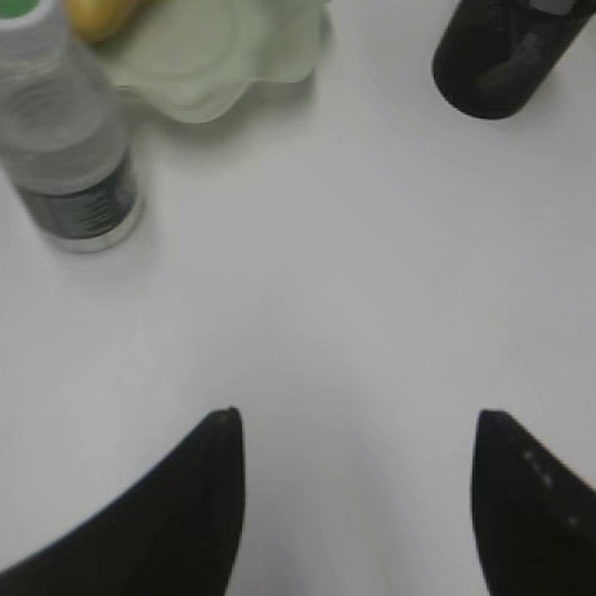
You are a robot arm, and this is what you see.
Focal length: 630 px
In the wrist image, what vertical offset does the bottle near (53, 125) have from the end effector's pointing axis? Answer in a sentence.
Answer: The gripper's vertical error to the bottle near (53, 125), expressed in its own frame, is 1.6 inches up.
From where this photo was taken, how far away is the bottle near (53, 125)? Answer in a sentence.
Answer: The bottle near (53, 125) sits 10.5 inches from the camera.
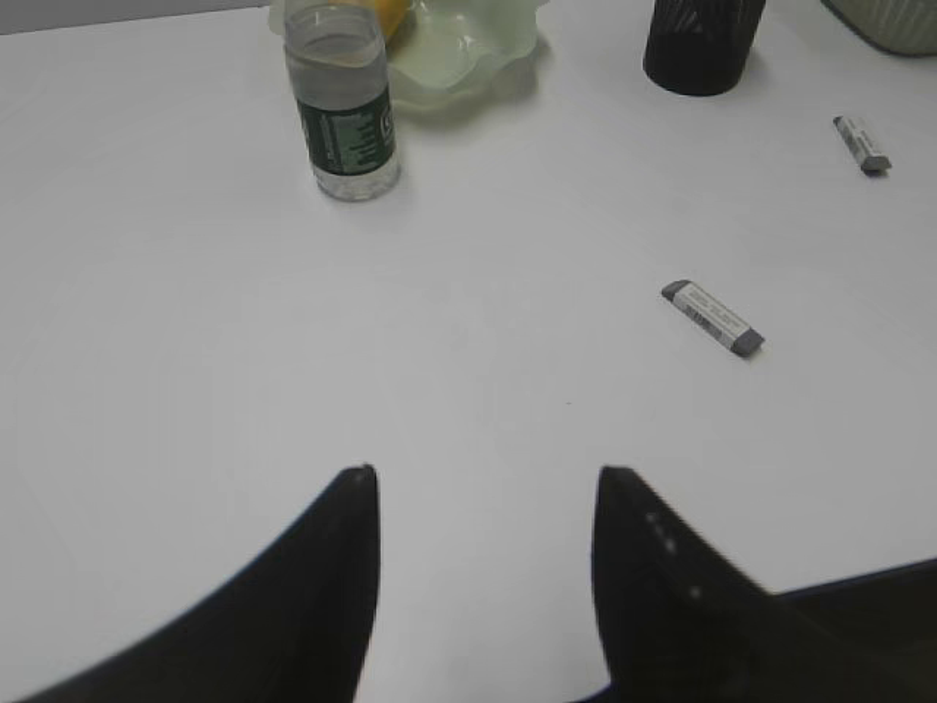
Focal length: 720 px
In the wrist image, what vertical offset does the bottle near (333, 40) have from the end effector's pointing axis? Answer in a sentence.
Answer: The gripper's vertical error to the bottle, expressed in its own frame, is 3.0 inches up.
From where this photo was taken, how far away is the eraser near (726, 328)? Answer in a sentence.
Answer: The eraser near (726, 328) sits 16.4 inches from the camera.
